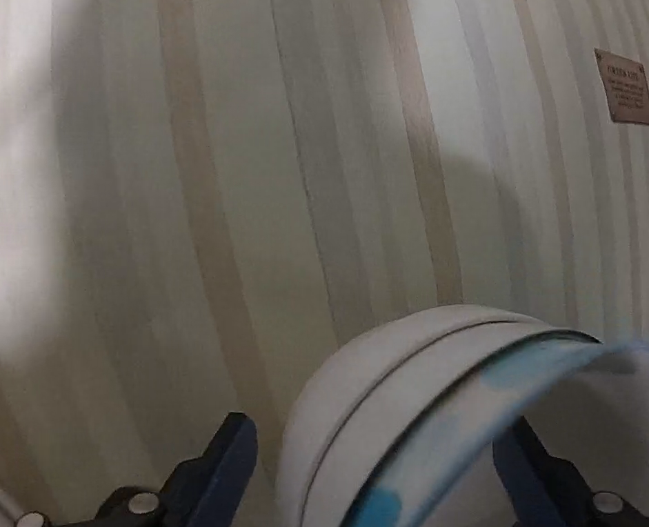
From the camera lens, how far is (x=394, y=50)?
15.0 centimetres

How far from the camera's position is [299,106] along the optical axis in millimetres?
139

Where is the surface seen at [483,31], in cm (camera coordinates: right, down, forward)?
(6.9, -10.9, 16.5)

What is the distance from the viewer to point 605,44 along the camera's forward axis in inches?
8.06

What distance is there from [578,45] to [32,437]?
1.045 feet

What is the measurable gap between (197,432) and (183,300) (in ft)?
0.150

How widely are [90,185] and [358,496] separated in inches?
4.46

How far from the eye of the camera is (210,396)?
13.4cm

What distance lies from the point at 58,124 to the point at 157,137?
0.034 metres

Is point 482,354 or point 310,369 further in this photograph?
point 310,369

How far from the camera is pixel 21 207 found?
0.107 m

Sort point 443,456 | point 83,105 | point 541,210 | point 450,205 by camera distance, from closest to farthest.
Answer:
point 443,456, point 83,105, point 450,205, point 541,210

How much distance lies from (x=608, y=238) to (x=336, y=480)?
22.0 cm

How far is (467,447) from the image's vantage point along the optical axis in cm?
6.1

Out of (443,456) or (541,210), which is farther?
(541,210)

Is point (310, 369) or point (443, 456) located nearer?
point (443, 456)

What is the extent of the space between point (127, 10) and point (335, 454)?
14.7cm

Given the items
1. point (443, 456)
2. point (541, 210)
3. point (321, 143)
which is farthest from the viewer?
point (541, 210)

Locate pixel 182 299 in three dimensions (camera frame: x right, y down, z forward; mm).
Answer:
(-45, 10, 129)

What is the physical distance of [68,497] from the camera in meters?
0.115

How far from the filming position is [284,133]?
0.451ft

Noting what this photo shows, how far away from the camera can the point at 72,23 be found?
106 mm

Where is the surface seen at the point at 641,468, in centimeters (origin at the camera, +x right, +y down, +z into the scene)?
(10.4, 6.6, 9.9)
